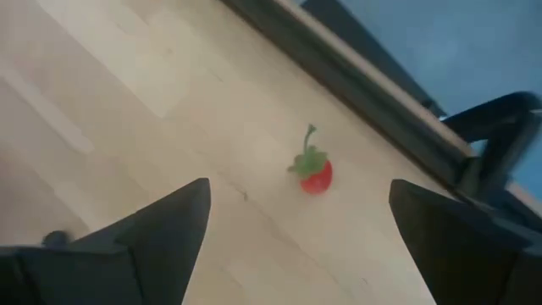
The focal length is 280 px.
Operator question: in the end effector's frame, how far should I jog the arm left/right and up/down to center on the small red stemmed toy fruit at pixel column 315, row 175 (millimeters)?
19 millimetres to the right, 24 millimetres down
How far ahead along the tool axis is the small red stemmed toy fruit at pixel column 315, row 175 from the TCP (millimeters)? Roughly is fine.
73 millimetres
